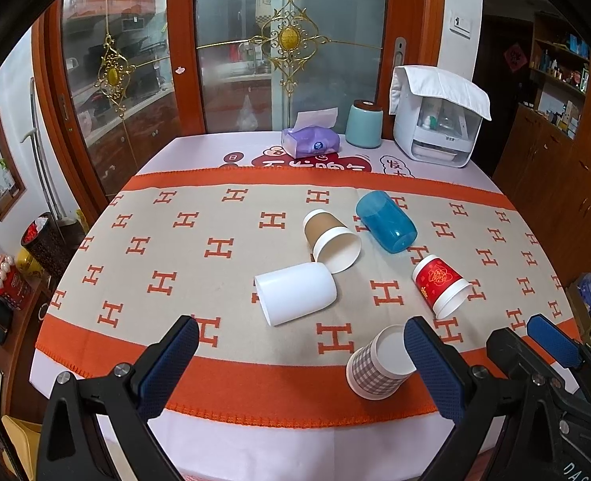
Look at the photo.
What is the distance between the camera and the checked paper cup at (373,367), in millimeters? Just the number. 199
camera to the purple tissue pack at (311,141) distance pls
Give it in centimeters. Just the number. 59.9
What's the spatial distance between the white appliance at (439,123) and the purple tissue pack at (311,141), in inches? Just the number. 15.3
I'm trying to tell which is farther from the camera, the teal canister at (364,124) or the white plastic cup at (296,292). teal canister
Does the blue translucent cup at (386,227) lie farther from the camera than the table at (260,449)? Yep.
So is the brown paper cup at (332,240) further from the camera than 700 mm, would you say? Nope.
